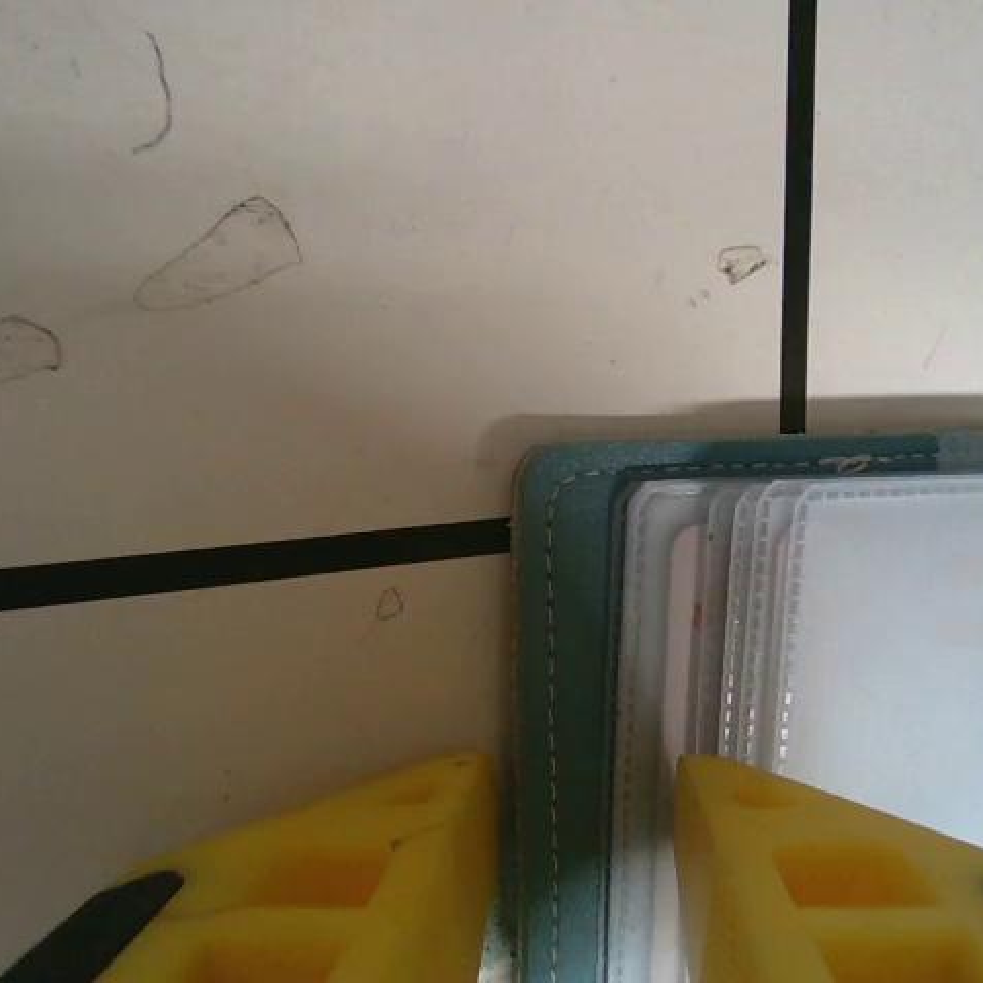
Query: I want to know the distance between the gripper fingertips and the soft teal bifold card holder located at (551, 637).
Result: 1.9 cm
